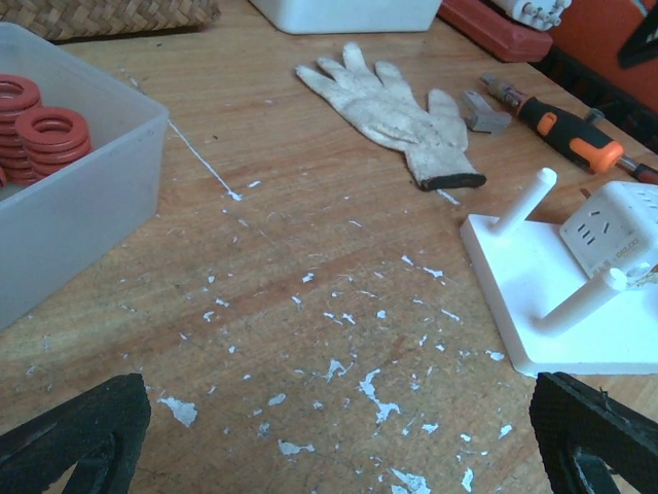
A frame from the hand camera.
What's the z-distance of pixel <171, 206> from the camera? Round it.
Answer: Approximately 25 cm.
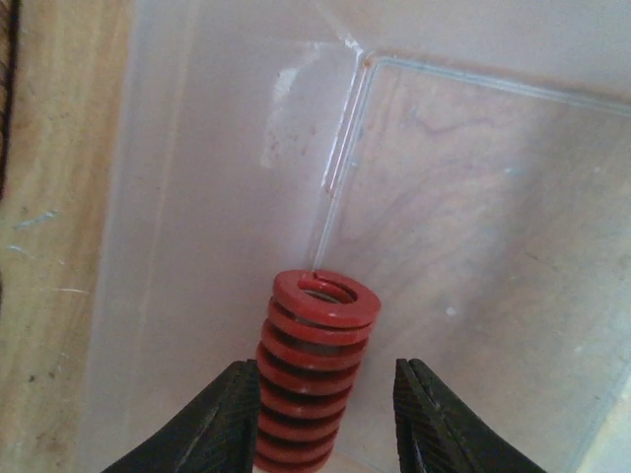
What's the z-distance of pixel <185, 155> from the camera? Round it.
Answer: Approximately 14 cm.
